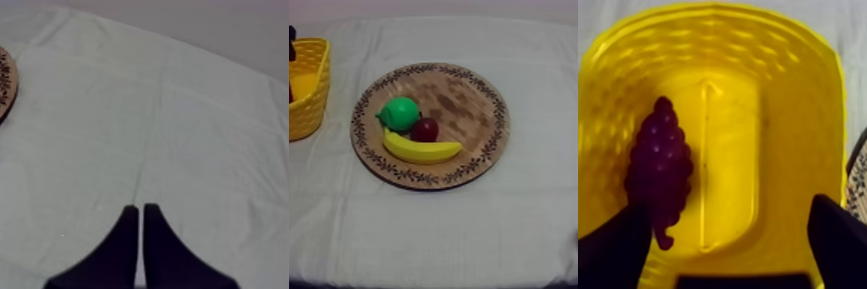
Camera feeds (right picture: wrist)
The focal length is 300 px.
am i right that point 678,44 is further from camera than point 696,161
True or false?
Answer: False
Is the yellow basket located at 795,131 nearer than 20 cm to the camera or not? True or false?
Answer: False
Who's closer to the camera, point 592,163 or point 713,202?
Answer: The nearer one is point 592,163.
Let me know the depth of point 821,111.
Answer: Around 22.5 cm.
